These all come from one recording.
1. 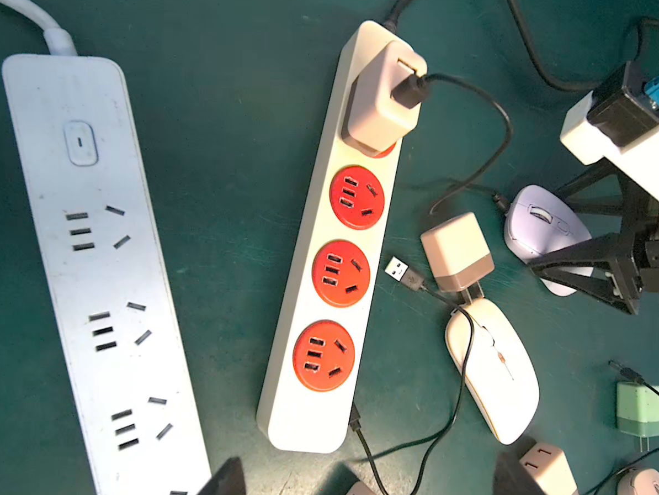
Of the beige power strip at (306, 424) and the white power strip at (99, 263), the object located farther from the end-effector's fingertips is the white power strip.
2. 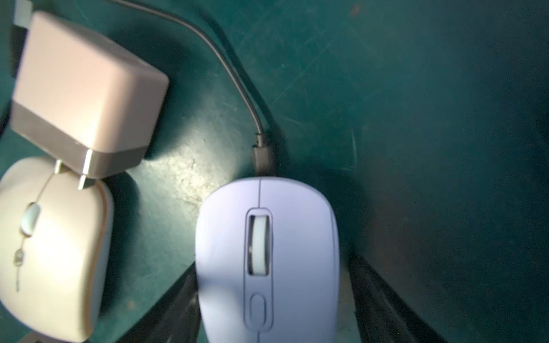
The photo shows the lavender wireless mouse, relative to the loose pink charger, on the right.
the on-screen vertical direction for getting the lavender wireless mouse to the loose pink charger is up
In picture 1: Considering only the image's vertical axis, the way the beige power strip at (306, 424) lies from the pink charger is down.
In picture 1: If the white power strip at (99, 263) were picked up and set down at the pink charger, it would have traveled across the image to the right.
